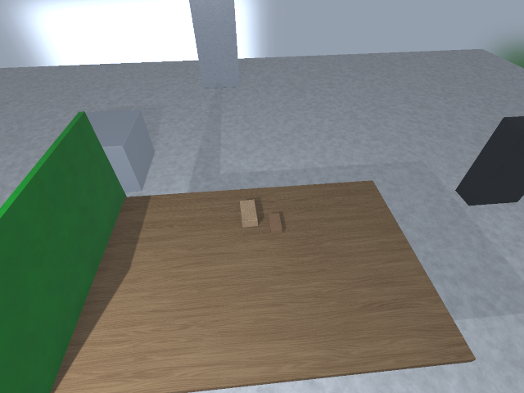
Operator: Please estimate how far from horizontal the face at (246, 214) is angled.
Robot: approx. 0°
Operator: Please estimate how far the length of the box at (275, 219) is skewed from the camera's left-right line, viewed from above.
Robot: approx. 84°
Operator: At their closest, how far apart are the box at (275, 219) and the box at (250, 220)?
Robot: approx. 4.9 cm
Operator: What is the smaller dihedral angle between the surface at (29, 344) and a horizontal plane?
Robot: approx. 90°
